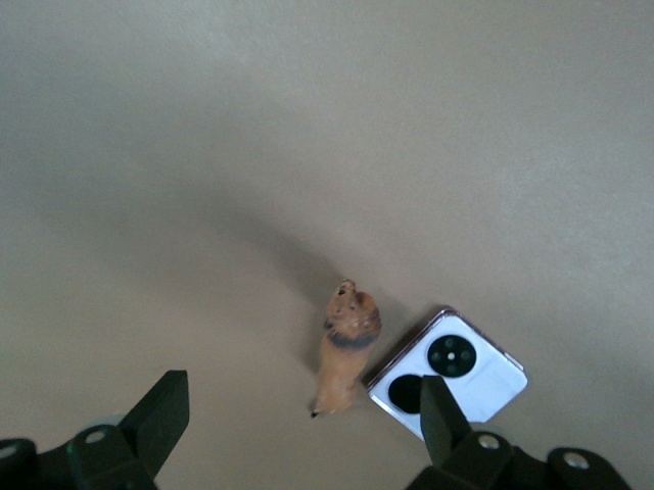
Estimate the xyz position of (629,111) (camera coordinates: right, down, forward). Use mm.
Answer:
(176, -81, 231)

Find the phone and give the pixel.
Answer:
(450, 373)

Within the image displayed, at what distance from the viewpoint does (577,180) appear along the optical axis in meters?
0.24

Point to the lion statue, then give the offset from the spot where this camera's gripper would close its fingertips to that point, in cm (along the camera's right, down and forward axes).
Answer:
(348,352), offset (2.1, -0.4, 5.9)

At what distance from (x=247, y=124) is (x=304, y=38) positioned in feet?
0.21

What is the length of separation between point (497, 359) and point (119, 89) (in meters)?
0.32

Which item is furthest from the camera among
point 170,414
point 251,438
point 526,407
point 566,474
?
point 251,438

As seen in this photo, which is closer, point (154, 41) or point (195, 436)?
point (154, 41)

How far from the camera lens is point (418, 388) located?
10.36 inches

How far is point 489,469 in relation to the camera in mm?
95

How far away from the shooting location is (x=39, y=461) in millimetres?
101

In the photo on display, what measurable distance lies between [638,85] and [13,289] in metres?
0.47

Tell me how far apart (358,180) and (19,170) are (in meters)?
0.26

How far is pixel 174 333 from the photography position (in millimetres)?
310

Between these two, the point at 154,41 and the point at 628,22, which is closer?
the point at 628,22

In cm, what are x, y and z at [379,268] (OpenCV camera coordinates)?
(3.4, 1.4, 27.3)

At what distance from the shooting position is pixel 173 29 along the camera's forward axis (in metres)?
0.26

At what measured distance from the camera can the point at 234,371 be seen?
0.31 meters

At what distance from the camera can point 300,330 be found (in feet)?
0.96
